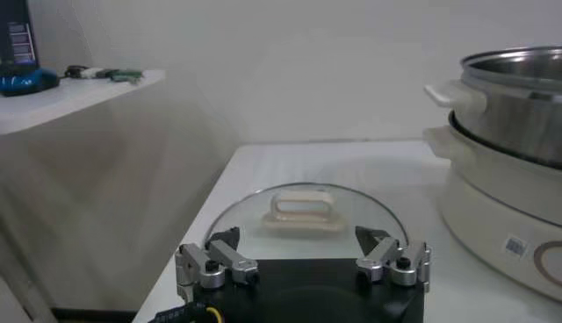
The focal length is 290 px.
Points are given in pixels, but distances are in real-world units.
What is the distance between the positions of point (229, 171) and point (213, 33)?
1.037 feet

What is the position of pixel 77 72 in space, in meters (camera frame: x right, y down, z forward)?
(-0.401, -0.178, 0.555)

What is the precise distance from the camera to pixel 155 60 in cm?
68.8

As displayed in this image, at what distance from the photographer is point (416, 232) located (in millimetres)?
403

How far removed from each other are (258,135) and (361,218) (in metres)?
0.383

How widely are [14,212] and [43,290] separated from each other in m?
0.354

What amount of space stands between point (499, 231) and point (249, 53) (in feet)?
1.871

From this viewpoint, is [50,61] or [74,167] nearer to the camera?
[50,61]

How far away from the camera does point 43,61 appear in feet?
2.359

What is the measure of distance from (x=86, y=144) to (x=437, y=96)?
0.866 m

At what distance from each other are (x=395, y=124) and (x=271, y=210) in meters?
0.438

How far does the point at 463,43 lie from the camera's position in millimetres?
602

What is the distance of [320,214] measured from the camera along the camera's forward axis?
39.1cm

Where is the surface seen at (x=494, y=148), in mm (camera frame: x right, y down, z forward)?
(215, -16, 292)

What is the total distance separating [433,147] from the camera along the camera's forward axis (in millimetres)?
348

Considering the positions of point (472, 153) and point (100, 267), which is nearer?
point (472, 153)

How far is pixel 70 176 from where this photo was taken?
2.778 feet

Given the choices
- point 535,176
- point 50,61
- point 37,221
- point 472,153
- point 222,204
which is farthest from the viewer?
point 37,221

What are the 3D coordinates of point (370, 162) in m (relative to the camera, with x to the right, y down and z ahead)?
(0.181, -0.003, 0.603)

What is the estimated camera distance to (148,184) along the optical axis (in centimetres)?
83.0

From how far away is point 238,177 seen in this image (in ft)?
1.919

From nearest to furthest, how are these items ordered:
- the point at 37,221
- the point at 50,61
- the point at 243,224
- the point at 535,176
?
the point at 535,176, the point at 243,224, the point at 50,61, the point at 37,221

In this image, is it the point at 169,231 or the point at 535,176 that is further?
the point at 169,231
